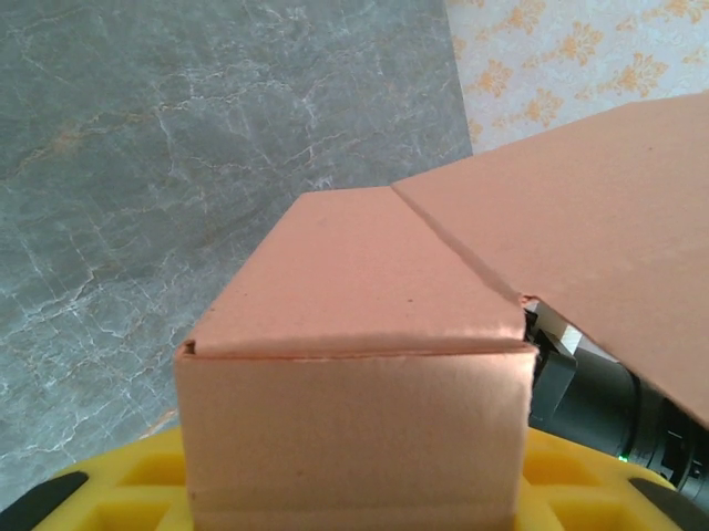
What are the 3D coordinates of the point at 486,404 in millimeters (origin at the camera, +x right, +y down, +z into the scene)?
(16, 16, 49)

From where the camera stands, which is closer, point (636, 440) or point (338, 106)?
point (636, 440)

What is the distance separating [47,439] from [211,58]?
0.265m

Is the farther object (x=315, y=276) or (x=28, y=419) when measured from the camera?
(x=28, y=419)

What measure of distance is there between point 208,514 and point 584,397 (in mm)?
157

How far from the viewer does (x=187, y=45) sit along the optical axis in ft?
0.997

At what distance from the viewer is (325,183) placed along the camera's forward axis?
39.8 centimetres

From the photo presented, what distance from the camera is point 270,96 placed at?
35.9cm

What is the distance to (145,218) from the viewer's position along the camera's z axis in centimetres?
26.7

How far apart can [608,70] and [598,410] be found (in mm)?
583

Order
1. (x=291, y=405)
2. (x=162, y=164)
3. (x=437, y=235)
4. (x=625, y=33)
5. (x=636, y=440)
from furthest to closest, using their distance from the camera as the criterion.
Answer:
(x=625, y=33)
(x=162, y=164)
(x=636, y=440)
(x=437, y=235)
(x=291, y=405)

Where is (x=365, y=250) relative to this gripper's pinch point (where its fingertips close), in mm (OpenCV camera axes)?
(2, -37, -18)

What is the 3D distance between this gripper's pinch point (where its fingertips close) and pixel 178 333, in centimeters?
21.2

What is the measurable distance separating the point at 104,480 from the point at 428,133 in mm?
558

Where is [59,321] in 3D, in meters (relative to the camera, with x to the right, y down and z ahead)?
(-0.152, 0.029, 0.226)

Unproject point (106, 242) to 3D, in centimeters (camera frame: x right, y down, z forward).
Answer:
(-13.9, -1.4, 24.8)

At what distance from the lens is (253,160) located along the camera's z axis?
0.336 metres

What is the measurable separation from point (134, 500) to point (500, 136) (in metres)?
0.725

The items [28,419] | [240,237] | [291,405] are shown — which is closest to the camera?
[291,405]

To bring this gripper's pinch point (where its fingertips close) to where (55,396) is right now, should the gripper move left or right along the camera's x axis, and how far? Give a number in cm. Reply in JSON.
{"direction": "left", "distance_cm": 15.1}

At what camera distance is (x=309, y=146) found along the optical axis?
38.7cm

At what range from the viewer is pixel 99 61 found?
25.7 cm

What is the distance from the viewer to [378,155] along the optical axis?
468mm

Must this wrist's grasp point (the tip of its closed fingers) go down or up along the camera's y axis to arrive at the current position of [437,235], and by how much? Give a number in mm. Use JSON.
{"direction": "up", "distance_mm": 41}

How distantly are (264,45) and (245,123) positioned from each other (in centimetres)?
7.8

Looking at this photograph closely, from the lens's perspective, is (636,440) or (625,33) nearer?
(636,440)

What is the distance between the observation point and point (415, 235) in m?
0.083
